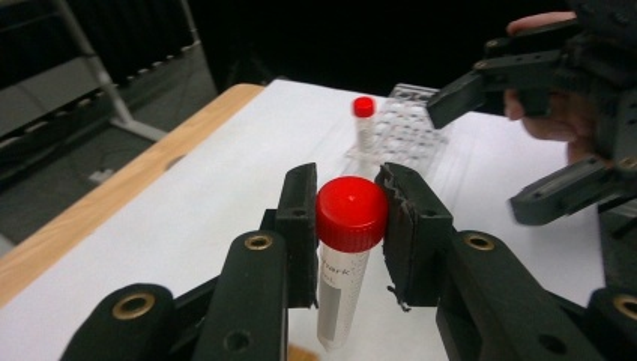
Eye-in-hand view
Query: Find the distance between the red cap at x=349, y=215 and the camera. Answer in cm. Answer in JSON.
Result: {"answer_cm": 8.3}
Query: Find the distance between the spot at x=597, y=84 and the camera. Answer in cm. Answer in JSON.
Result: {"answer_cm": 17.4}
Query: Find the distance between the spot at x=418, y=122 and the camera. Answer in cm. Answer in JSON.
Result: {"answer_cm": 37.1}
